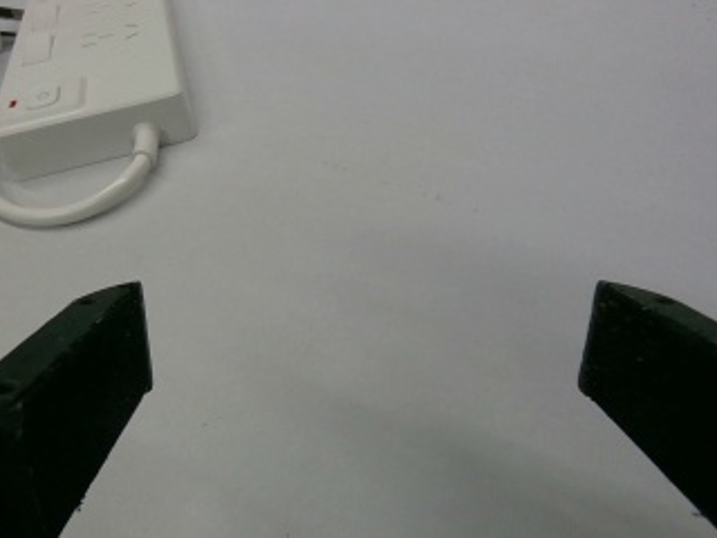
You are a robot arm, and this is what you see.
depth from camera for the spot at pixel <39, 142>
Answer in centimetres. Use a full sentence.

The spot at pixel <39, 142> lies at roughly 20.1 centimetres from the camera.

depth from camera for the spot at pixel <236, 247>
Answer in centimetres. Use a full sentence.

The spot at pixel <236, 247> lies at roughly 18.0 centimetres from the camera.

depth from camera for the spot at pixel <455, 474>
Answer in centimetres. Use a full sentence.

The spot at pixel <455, 474> lies at roughly 12.7 centimetres from the camera.

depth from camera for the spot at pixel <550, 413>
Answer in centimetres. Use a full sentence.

The spot at pixel <550, 413> lies at roughly 13.7 centimetres from the camera.

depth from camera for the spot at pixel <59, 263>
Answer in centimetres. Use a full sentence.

The spot at pixel <59, 263> lies at roughly 17.8 centimetres from the camera.

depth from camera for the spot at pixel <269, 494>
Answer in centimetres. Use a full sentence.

The spot at pixel <269, 494> lies at roughly 12.4 centimetres from the camera.

